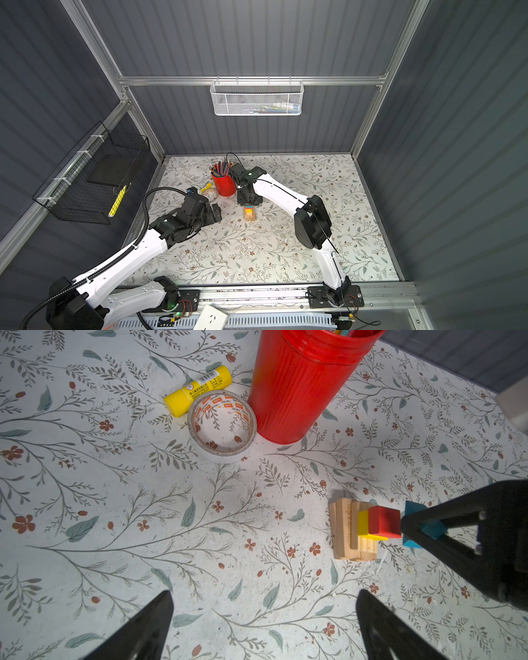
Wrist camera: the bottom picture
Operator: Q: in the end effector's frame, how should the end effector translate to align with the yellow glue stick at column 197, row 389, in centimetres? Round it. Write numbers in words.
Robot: left by nine centimetres, up by nine centimetres
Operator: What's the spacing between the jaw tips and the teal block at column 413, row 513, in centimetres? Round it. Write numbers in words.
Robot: sixteen centimetres
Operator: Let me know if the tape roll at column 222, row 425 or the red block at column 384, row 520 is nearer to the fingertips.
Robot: the red block
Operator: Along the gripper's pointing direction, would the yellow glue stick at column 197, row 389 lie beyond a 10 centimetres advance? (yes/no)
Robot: yes
